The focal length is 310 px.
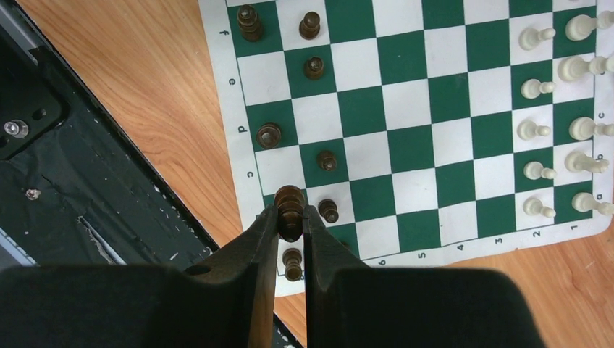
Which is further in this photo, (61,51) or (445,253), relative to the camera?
(445,253)

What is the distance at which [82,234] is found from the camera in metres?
0.253

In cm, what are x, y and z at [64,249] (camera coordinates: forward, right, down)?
(25.2, -19.7, 6.3)

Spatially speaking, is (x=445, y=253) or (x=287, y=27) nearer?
(x=287, y=27)

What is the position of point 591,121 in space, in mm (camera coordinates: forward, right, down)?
(264, 246, -43)

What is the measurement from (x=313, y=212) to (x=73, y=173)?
0.725 feet

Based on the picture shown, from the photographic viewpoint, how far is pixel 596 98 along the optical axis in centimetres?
26.7

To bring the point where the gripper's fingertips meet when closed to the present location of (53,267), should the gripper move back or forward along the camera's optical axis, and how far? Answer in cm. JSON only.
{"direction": "back", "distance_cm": 11.5}

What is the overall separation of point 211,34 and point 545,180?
0.312 meters

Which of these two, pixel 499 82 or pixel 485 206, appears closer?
pixel 499 82

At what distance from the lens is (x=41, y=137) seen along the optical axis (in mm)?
238

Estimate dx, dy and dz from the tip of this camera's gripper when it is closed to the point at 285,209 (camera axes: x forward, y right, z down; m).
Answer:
(0.000, -0.003, -0.002)

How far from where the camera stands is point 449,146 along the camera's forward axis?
0.869 feet

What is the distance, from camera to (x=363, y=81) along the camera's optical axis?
250mm

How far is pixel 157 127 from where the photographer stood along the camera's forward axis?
0.246 metres

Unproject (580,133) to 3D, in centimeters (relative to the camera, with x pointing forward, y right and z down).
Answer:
(26.7, 23.9, -3.3)

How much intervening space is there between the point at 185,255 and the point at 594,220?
375 millimetres

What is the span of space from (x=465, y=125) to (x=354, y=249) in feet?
0.465

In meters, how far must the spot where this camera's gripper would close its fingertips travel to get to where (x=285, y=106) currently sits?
0.123

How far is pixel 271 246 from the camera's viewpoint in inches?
4.05

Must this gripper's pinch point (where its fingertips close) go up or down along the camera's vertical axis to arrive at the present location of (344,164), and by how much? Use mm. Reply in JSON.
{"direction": "up", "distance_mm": 26}

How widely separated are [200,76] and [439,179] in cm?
21.5

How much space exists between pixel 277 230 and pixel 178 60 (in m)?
0.171

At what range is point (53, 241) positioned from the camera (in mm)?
251

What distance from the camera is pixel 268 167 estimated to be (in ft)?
0.844
